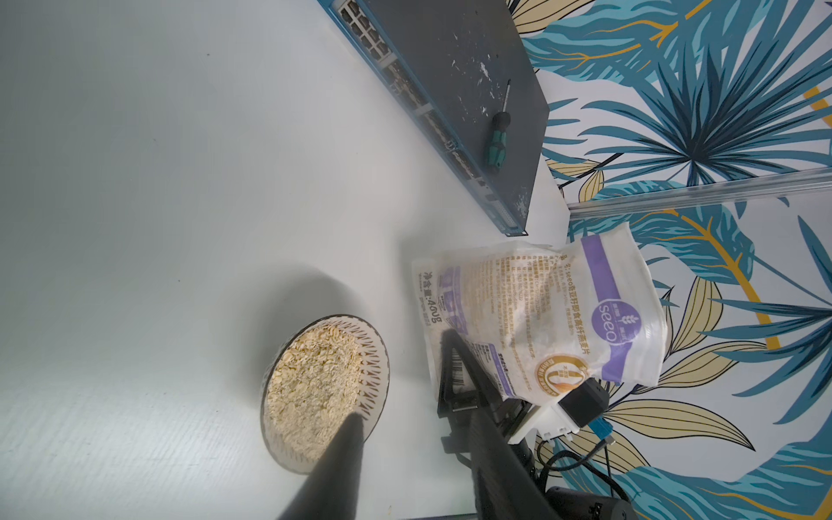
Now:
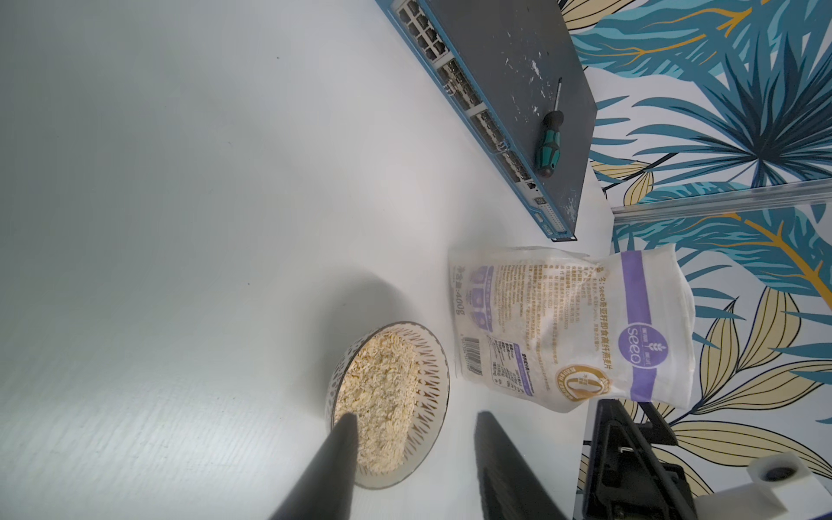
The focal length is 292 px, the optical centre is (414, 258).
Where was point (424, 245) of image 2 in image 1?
[371, 241]
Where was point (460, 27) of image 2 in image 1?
[403, 29]
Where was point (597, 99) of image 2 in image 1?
[549, 100]
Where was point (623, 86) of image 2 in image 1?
[572, 89]
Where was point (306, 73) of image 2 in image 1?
[240, 71]
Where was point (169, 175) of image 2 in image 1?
[86, 172]
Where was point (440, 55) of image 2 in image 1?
[384, 55]
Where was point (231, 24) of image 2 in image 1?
[154, 20]
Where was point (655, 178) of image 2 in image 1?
[605, 176]
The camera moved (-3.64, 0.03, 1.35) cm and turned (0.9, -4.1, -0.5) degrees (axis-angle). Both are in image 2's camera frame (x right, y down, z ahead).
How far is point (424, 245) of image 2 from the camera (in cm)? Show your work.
In image 1: (371, 241)
Lens distortion: small
Corrected for the turn = (371, 241) rotated by (-0.9, 4.1, 0.5) degrees = (392, 245)
Disparity in x = 392 − 424 = -32 px
Pixels from centre = 392 − 414 = -22 px
Depth = (focal length × move right − pixels from centre × move ahead) ÷ disparity = (292 × (-3.64) − (-22) × 1.35) ÷ (-32) = (-1062.88 − (-29.7)) ÷ (-32) = -1033.18 ÷ (-32) = 32.3 cm
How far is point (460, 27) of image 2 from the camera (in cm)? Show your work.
In image 1: (403, 29)
Lens distortion: small, but non-square pixels can throw off triangulation
Depth by eye ≈ 30.9 cm
